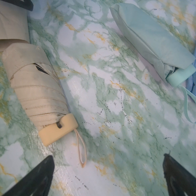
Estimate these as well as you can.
[request] The beige umbrella at [38, 90] — how far ahead of the fingertips along the approach axis?
[reply] Approximately 8.5cm.
[request] Determine the lateral and vertical displacement of the end effector required to align it with the empty beige sleeve at [1, 26] in the end effector's frame.
[reply] Left by 18.5cm / up by 10.5cm.
[request] Test item: indicate whether the beige umbrella at [38, 90] is located left or right of the gripper.
[reply] Left.
[request] In the gripper's camera frame: up or down to point at the beige umbrella at [38, 90]?
[reply] Up.
[request] Quick one: depth of the empty beige sleeve at [1, 26]?
[reply] Approximately 19.5cm.
